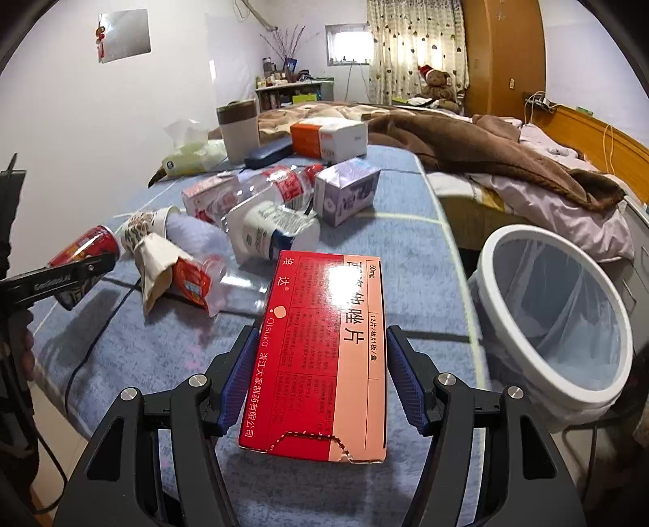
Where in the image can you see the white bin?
(556,324)

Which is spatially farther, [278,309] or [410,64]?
[410,64]

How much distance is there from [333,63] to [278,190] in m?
2.787

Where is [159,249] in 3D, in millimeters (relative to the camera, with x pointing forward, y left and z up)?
(194, 145, 18)

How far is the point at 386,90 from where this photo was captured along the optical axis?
2023 millimetres

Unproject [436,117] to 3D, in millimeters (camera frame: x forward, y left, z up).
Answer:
(610, -367, 472)

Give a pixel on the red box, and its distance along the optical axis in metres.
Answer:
(325, 344), 0.105 metres

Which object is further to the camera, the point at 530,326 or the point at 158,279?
the point at 530,326

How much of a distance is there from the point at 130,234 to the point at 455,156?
30.79 inches

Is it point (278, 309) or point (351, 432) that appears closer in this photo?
point (351, 432)

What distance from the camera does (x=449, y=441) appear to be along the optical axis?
0.048 metres

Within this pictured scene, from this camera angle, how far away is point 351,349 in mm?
103

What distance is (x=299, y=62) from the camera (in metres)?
2.046

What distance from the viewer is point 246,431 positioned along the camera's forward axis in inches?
3.08

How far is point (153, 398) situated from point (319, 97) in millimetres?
2591

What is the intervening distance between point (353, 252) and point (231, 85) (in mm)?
2322

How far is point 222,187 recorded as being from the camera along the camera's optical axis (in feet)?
0.889

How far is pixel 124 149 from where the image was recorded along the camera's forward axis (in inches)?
38.93

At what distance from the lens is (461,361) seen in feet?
0.455
